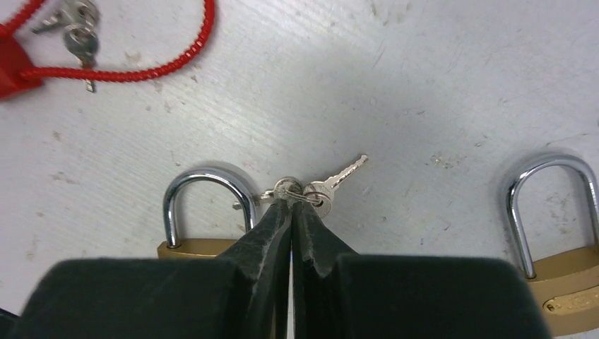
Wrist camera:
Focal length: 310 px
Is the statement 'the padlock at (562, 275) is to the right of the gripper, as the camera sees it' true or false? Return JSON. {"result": "true"}
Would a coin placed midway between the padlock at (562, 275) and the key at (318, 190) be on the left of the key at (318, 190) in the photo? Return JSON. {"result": "no"}
